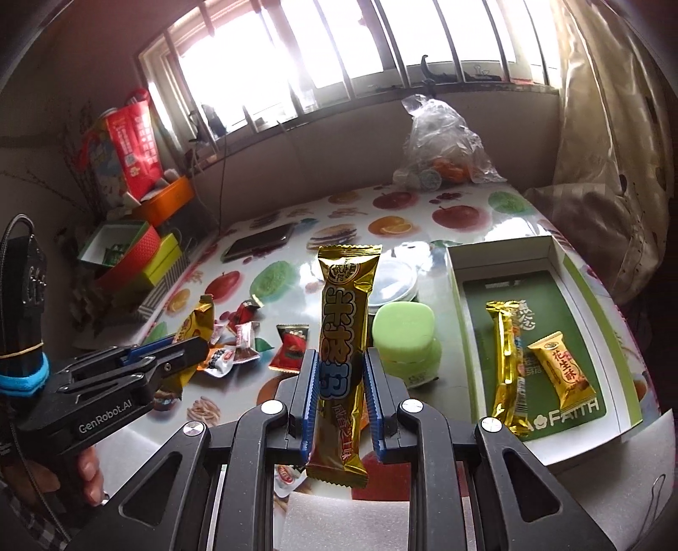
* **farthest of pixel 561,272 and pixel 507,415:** Pixel 561,272.
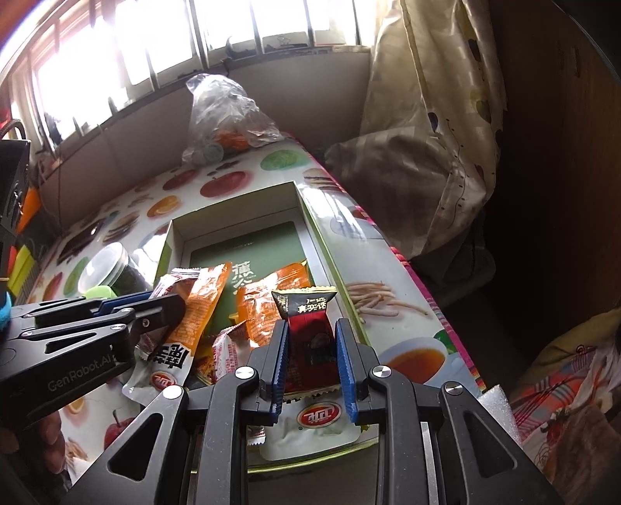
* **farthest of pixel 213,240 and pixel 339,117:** Pixel 339,117.
